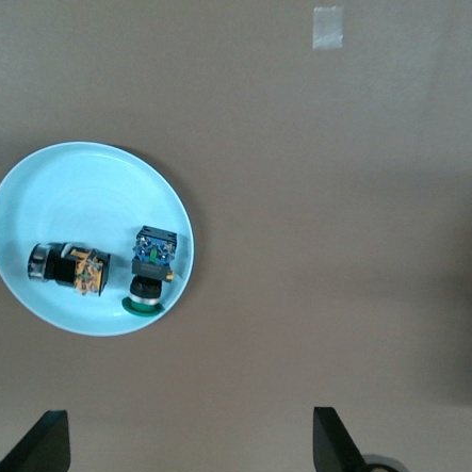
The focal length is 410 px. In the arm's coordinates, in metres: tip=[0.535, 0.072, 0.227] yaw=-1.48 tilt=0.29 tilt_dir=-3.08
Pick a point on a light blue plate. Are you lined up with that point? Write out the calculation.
Light blue plate: at (84, 192)
Spot straight below the gripper: (209, 232)
Error right in the picture ≈ -0.112 m
Error up in the picture ≈ 0.041 m
Picture right, in the arm's axes = (cos(yaw), sin(yaw)) = (cos(-1.48), sin(-1.48)) = (0.091, -0.996)
Picture up, in the arm's axes = (-sin(yaw), cos(yaw)) = (0.996, 0.091)
Move = error right × picture right + error up × picture up = -0.112 × (0.091, -0.996) + 0.041 × (0.996, 0.091) = (0.031, 0.115) m
Target = tip + move = (0.535, 0.072) + (0.031, 0.115) = (0.566, 0.187) m
Length of the move = √(0.031² + 0.115²) = 0.119 m
Lined up (within 0.02 m)? 0.119 ≥ 0.02, so no
